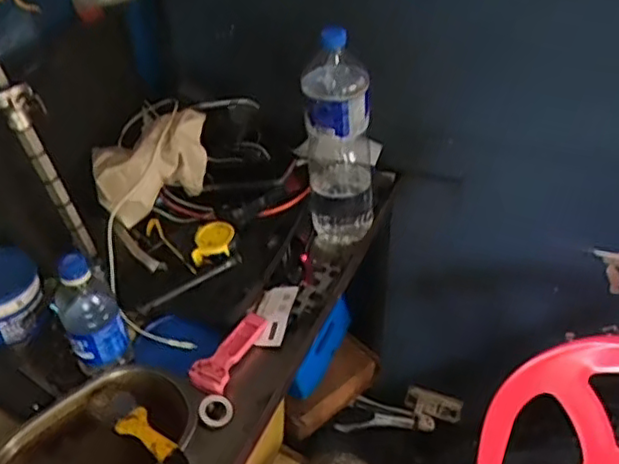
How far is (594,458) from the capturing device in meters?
0.915

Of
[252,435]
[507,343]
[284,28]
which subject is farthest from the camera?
[507,343]

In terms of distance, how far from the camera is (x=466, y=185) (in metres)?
1.004

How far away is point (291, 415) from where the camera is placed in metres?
1.148

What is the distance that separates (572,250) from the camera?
1.028 m

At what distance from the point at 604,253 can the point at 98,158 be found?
76.7 centimetres

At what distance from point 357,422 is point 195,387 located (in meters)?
0.641

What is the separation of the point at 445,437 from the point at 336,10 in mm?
943

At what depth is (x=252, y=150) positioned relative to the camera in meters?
1.041

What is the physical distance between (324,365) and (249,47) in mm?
588

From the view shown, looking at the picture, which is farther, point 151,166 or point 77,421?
point 151,166

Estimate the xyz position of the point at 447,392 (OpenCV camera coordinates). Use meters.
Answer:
(0.286, 0.333, 1.345)

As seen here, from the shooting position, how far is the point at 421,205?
107.4 centimetres

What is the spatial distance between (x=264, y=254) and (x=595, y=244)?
1.695 ft

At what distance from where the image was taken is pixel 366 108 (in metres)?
0.833

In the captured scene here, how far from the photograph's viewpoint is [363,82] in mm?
833

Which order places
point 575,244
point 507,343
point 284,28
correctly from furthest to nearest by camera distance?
point 507,343 → point 575,244 → point 284,28

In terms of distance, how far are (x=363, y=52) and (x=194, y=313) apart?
39.7cm

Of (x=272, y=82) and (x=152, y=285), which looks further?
(x=272, y=82)

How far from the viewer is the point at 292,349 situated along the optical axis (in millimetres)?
806

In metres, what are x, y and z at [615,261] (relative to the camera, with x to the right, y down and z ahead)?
(0.475, 0.046, 1.006)

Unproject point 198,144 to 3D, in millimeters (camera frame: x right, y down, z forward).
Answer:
(-153, -120, 892)

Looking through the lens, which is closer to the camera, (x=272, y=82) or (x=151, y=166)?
(x=151, y=166)
